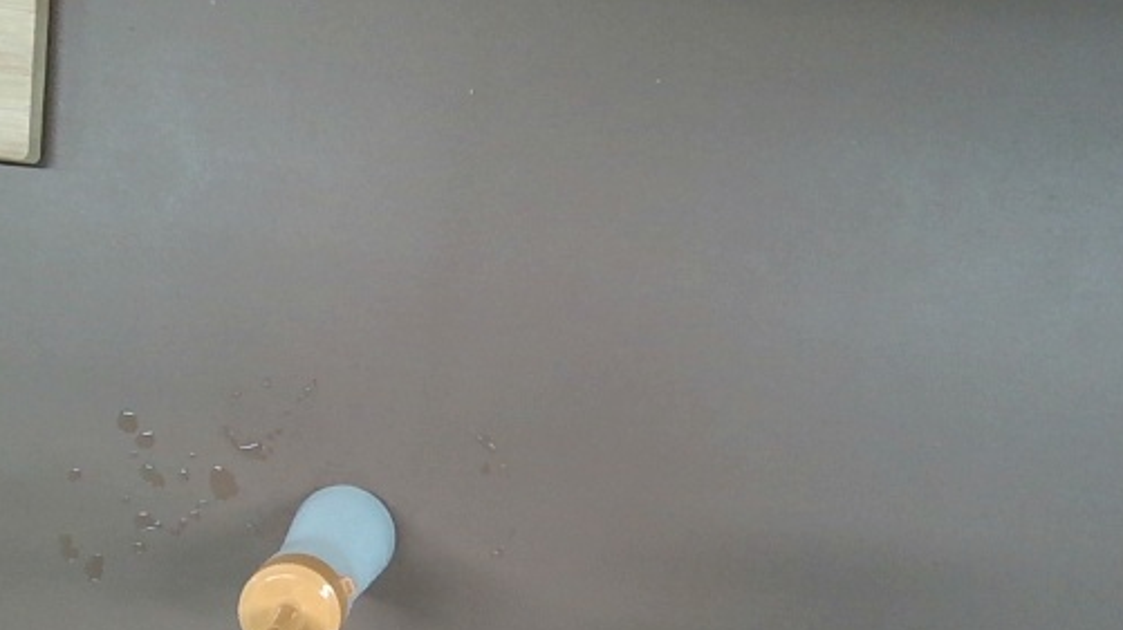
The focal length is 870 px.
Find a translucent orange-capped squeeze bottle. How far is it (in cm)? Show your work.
Location: (337, 550)
Edge pixels: (280, 547), (355, 600)
Apparent size = √((355 - 280)² + (600 - 547)²) = 92 px
True size ≈ 4.9 cm
Distance = focal length × true size / apparent size = 870 × 4.9 / 92 = 46.3 cm
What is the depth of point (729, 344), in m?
0.571
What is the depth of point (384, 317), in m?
0.577
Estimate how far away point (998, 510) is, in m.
0.579
